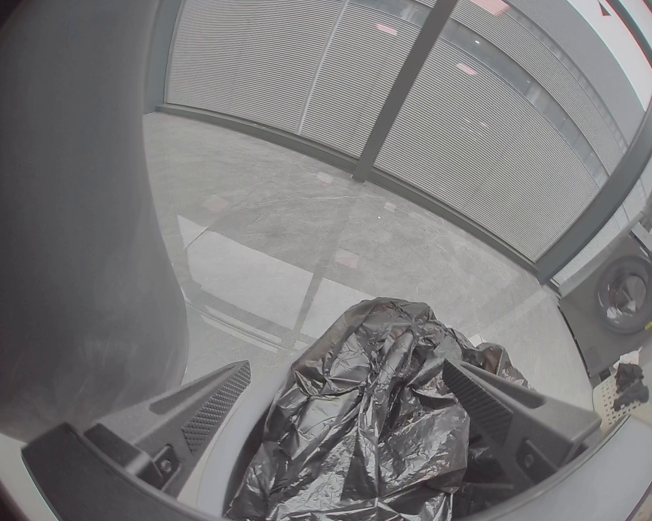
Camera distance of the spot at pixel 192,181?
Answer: ~0.553 m
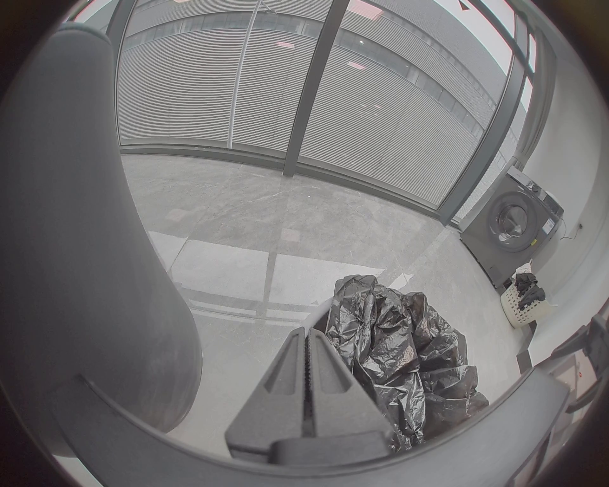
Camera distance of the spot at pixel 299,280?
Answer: ~0.451 m
